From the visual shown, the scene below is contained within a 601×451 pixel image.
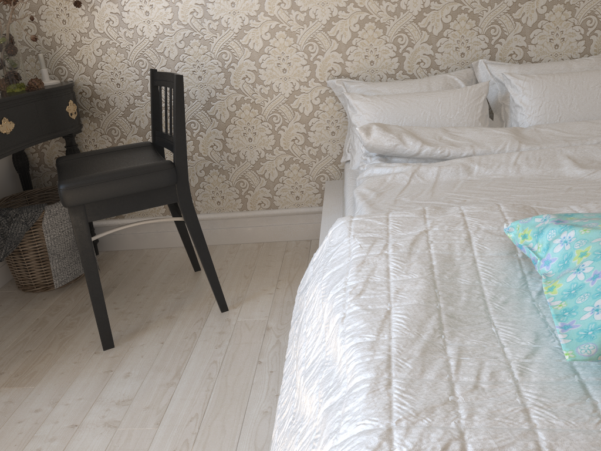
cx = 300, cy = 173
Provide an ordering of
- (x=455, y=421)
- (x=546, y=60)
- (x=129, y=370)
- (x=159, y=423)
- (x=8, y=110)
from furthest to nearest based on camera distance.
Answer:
(x=546, y=60), (x=8, y=110), (x=129, y=370), (x=159, y=423), (x=455, y=421)

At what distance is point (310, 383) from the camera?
2.88ft

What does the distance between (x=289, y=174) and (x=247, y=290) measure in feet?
1.92

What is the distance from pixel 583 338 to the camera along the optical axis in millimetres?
651

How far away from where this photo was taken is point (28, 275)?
2126 millimetres

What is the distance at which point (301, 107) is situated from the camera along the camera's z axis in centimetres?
225

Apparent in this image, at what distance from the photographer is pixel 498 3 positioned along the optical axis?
2.07 meters

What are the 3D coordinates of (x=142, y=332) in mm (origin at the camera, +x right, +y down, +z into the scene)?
(-548, 552, 1800)

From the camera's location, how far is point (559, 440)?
23.0 inches

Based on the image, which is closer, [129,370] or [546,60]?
[129,370]

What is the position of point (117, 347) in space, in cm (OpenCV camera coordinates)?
(-61, 58, 173)

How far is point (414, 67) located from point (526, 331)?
155cm

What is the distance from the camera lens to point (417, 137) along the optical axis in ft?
5.71

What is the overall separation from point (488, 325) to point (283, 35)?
64.1 inches

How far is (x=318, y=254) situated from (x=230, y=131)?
3.96 feet

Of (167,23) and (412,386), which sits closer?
(412,386)

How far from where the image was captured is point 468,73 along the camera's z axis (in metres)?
2.08

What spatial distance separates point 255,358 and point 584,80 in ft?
4.86

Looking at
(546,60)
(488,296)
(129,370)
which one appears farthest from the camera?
(546,60)

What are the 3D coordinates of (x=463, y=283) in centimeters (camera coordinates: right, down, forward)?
(29, 19, 92)

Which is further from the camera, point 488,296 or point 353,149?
point 353,149

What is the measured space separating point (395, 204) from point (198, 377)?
2.55ft

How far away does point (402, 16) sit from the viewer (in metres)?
2.11
